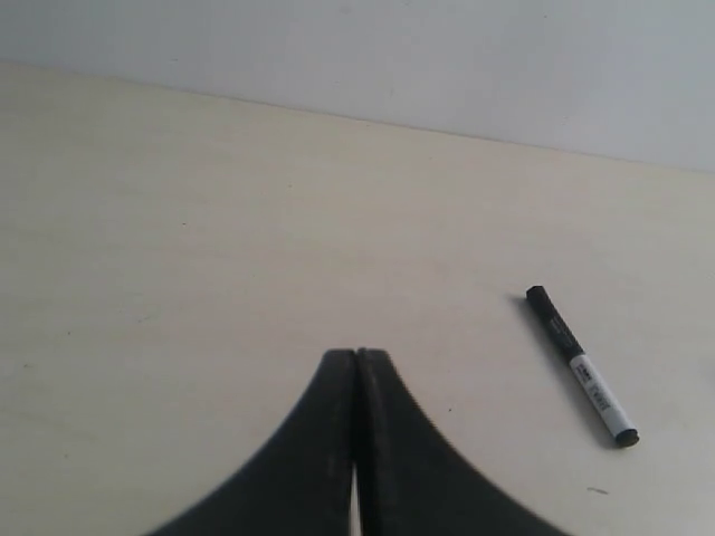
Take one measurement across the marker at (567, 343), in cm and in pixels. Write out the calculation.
Physical span ≈ 14.3 cm
Endpoints: (532, 288), (632, 445)
Span in the image = √((632 - 532)² + (445 - 288)²) = 186 px
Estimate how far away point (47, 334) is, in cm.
34.0
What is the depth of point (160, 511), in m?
0.274
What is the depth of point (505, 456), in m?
0.345
